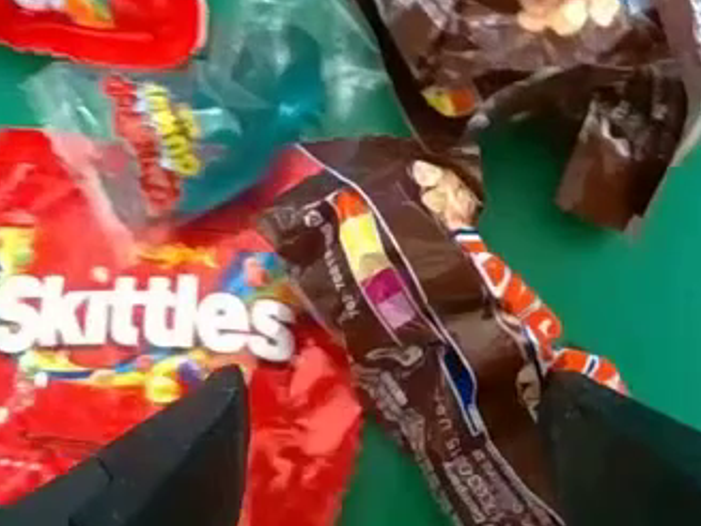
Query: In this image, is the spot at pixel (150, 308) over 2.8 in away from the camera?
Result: yes
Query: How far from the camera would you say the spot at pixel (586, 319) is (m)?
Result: 0.131 m.
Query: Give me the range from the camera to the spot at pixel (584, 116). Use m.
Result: I'd say 0.128 m.
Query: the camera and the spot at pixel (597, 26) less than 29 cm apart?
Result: yes
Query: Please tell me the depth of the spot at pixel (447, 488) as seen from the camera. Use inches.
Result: About 4.6 in.
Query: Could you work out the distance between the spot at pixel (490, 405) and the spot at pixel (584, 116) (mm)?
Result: Around 56 mm, point to point.
